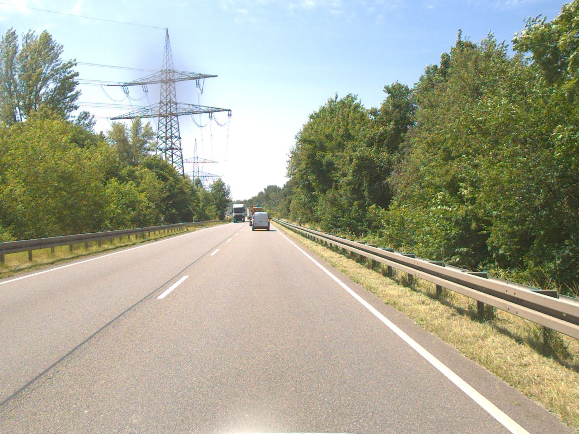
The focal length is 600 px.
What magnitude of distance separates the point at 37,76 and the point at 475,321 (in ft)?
185

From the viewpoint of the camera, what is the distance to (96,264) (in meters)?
18.0

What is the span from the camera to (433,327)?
8210mm

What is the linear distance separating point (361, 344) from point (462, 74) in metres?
22.0

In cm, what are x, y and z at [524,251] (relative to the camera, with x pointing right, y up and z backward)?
(593, -82, -1514)

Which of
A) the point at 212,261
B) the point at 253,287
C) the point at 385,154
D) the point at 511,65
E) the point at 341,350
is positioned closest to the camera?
the point at 341,350

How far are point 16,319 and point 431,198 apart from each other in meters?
15.8

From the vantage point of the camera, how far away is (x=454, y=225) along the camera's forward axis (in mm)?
17777

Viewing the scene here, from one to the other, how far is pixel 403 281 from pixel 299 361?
6.89m

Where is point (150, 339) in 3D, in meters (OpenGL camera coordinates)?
(-1.70, -1.43, -7.25)

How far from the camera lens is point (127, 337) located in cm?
739

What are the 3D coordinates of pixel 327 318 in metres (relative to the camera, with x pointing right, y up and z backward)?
(0.58, -1.46, -9.05)

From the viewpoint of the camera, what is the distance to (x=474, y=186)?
18508mm

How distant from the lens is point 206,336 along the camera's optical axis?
7.57 m

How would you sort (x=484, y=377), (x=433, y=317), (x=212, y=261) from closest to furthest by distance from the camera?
(x=484, y=377)
(x=433, y=317)
(x=212, y=261)

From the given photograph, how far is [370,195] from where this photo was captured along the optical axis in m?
36.7

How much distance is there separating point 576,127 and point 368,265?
20.9 feet

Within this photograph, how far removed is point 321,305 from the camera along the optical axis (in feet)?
33.3

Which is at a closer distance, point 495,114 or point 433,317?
point 433,317

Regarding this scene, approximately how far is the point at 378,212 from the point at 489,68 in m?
14.6

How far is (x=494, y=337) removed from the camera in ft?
24.2

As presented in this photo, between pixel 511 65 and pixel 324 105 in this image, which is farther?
pixel 324 105

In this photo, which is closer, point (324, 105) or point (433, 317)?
point (433, 317)
